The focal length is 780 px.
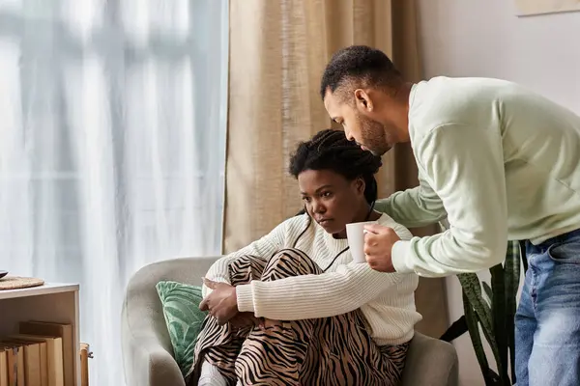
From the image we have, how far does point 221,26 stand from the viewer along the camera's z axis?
2691 millimetres

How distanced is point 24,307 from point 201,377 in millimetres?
599

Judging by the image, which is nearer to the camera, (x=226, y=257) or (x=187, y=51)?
(x=226, y=257)

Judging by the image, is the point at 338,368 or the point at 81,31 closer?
the point at 338,368

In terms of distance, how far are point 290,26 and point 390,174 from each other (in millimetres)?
689

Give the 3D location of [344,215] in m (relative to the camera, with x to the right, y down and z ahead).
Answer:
(0.15, 0.06, 2.12)

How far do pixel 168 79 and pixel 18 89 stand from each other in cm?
50

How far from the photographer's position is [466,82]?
154cm

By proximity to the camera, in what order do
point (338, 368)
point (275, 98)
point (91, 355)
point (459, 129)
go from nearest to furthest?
point (459, 129) → point (338, 368) → point (91, 355) → point (275, 98)

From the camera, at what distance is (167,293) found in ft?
7.25

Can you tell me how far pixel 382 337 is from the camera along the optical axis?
2.04 metres

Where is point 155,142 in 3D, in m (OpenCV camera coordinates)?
(-0.44, -0.17, 2.56)

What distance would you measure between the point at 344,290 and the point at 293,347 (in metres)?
0.21

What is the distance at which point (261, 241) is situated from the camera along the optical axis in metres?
2.28

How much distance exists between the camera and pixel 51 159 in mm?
2344

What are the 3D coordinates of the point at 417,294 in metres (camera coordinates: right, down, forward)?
(0.51, 0.41, 3.10)

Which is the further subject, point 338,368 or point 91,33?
point 91,33

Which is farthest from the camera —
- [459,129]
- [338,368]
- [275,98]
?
[275,98]

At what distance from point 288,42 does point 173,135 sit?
0.53m

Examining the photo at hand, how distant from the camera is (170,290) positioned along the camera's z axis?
7.26ft

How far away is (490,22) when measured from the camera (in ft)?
9.62

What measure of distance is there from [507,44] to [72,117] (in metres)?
1.58

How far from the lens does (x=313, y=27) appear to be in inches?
110
